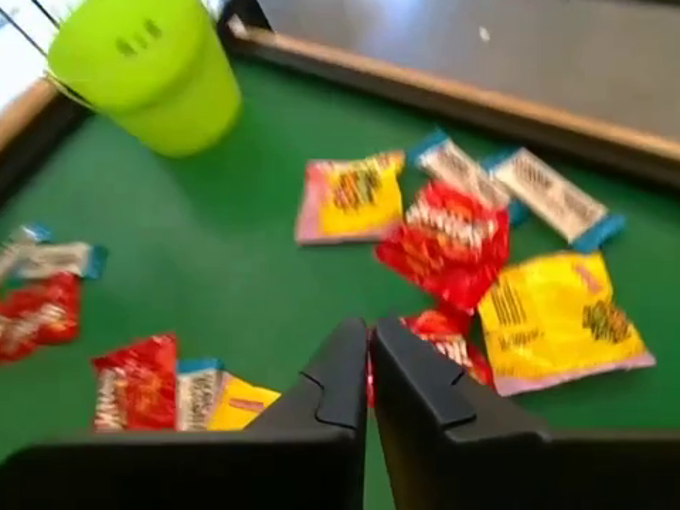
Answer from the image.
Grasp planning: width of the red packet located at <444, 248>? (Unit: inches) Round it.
3 inches

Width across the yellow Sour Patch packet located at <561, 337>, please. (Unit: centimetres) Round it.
7 centimetres

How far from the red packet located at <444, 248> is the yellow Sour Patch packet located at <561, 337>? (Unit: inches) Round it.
3 inches

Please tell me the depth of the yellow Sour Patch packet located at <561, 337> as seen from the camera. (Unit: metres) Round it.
0.25 metres

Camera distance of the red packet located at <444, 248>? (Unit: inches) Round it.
12 inches

